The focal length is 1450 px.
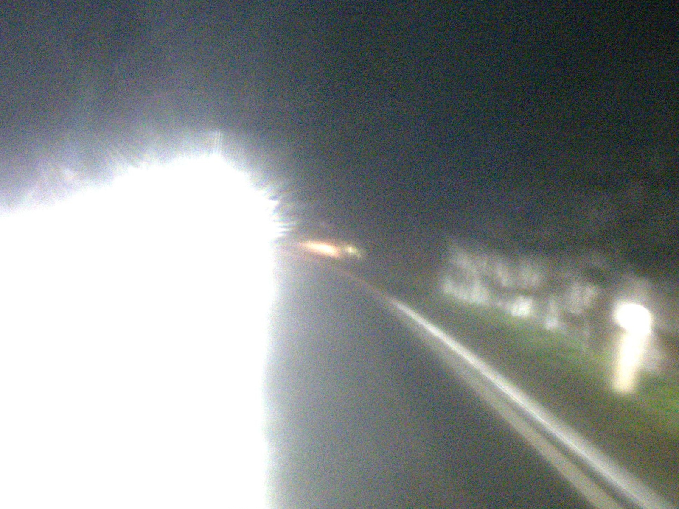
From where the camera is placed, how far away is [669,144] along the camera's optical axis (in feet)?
45.1

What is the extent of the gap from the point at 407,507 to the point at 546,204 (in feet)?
42.4

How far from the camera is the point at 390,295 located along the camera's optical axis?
110 ft

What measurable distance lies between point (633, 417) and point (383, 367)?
19.8 feet

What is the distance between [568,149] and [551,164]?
1221mm

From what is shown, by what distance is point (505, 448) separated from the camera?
33.3 feet

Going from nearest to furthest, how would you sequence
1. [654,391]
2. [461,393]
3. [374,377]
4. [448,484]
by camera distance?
[448,484]
[654,391]
[461,393]
[374,377]

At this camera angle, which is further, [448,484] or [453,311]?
[453,311]

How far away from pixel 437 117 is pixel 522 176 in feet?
152

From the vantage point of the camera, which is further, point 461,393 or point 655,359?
point 461,393

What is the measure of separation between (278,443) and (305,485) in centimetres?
161

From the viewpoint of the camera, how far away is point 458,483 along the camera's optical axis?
8700 millimetres

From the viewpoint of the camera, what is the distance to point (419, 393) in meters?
13.6

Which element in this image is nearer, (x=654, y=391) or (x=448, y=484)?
(x=448, y=484)

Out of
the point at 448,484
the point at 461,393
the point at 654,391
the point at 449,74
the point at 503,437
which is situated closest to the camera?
the point at 448,484

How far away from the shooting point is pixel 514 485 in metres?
8.62

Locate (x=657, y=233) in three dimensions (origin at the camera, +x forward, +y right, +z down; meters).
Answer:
(13.48, 2.95, -0.19)

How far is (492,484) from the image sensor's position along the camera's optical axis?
874 centimetres

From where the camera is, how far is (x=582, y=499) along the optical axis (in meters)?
8.36

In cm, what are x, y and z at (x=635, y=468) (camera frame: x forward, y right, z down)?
(882, 180, 129)

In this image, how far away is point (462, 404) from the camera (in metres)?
12.8

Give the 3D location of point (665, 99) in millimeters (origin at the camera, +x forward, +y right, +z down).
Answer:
(14177, 3182, -1504)

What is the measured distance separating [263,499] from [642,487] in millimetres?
2149
